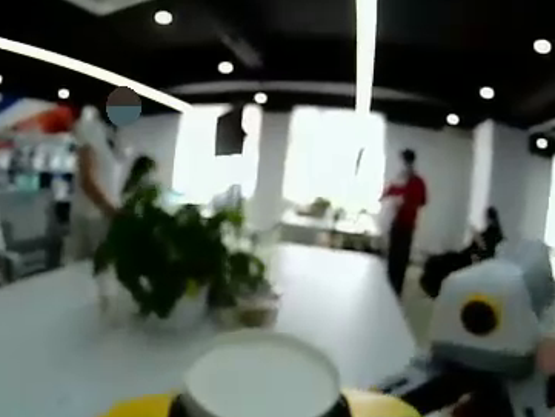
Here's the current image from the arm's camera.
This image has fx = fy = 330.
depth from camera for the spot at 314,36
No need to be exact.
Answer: 135 in or so.
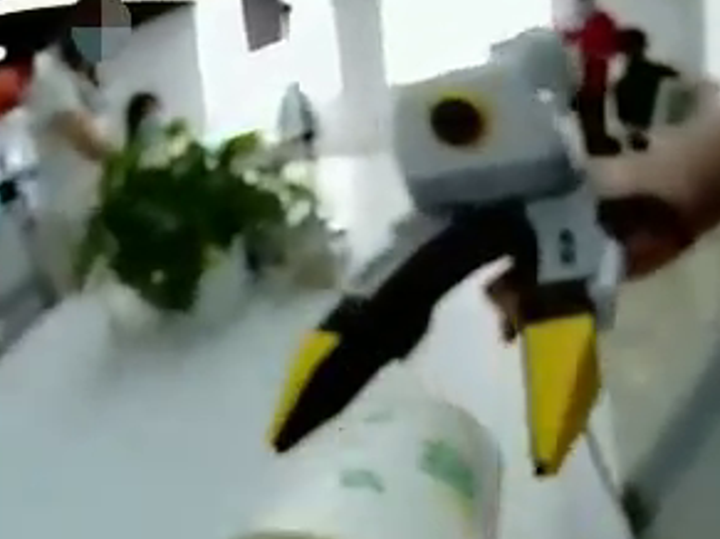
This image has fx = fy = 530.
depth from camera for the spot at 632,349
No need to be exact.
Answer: 74 in or so.
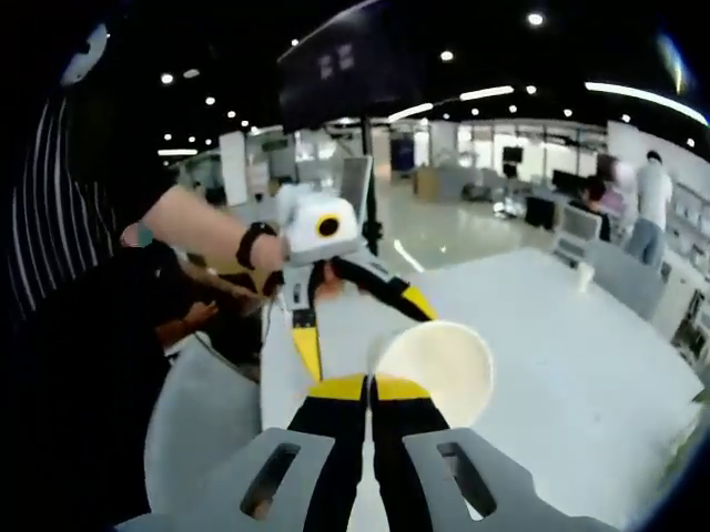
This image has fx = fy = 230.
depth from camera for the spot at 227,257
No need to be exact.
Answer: 13 in or so.
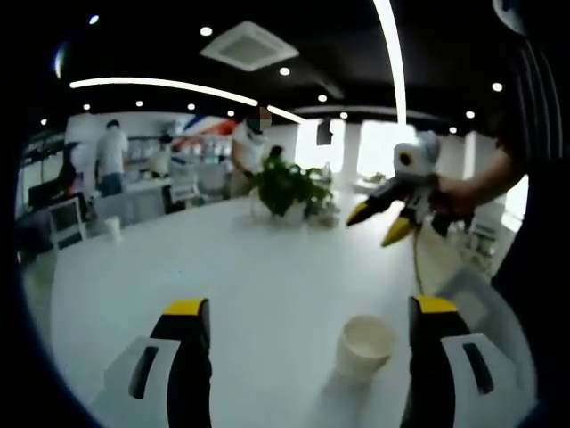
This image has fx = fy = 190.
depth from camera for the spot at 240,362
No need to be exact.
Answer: 9 in or so.
